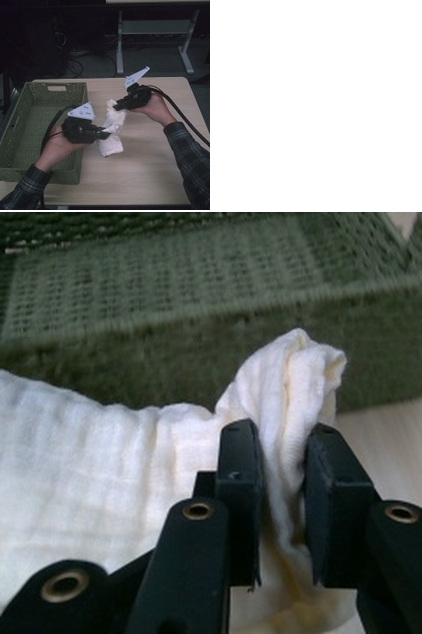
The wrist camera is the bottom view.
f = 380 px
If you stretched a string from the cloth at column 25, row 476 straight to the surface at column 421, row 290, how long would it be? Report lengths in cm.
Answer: 19.0 cm
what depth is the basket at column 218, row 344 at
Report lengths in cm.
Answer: 19.4 cm
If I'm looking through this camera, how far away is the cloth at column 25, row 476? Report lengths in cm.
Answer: 9.4 cm
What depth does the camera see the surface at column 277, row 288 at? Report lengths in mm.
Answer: 350 mm
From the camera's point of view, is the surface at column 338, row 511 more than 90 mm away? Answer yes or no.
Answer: no
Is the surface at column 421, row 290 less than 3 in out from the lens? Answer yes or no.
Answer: no
